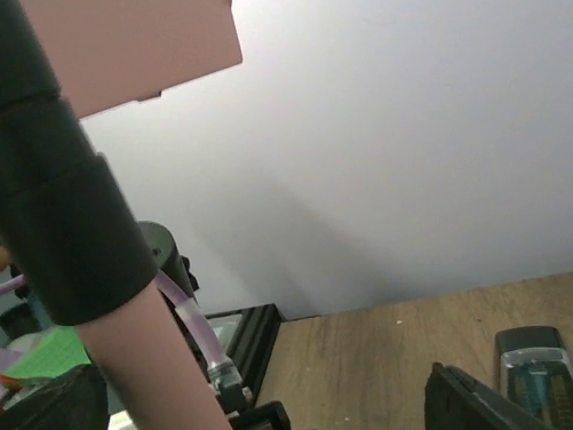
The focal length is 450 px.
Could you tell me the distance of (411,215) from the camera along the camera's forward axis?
29.04 inches

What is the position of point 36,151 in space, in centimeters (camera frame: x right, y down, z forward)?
(-4.6, -1.2, 7.9)

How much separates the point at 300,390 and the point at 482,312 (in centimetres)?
27.9

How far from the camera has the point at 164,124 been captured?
0.760 metres

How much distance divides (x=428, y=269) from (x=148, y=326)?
73.0 centimetres

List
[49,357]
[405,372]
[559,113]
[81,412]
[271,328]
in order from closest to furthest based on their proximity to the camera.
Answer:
[81,412]
[405,372]
[559,113]
[271,328]
[49,357]

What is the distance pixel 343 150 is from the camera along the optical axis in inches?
28.18

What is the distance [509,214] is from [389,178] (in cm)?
19.1

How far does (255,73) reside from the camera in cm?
69.5

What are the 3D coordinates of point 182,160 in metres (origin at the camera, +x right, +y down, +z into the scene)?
(-0.183, -0.095, 0.779)

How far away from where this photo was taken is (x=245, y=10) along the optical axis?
66.1cm

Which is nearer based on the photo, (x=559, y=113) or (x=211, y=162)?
(x=559, y=113)

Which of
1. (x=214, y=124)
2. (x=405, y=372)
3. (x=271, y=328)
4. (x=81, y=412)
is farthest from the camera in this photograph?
(x=271, y=328)

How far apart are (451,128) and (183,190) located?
0.455 metres

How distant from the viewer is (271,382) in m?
0.653

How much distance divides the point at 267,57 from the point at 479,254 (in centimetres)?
46.2

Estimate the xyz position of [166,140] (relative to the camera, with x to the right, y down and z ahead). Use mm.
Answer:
(-210, -131, 771)

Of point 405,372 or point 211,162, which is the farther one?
point 211,162

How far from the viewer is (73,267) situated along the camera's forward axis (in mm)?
84

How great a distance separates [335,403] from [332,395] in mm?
18

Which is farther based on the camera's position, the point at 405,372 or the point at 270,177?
the point at 270,177

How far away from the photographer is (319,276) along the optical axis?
0.815m

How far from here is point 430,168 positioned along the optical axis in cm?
70.1
